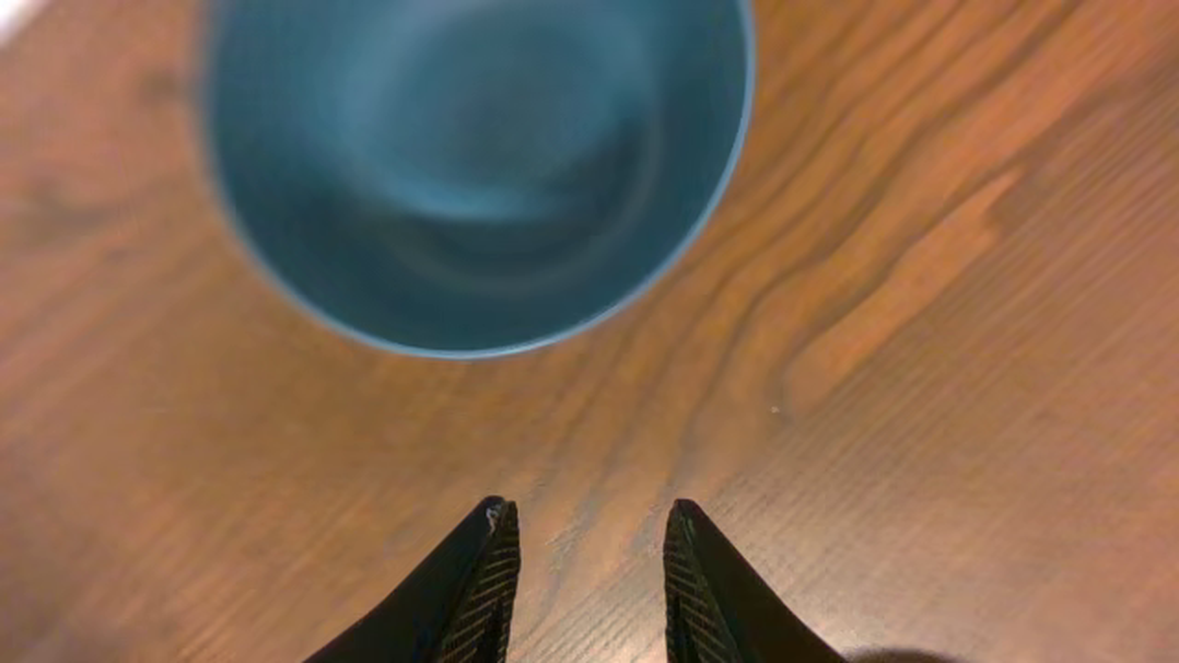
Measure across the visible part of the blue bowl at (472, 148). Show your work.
True span ≈ 15.2 cm
Opposite edges: (218, 179), (728, 179)
Span in the image = 728 − 218 = 510 px
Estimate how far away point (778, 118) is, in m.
0.225
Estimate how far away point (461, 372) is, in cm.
23.5
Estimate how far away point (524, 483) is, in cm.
23.2
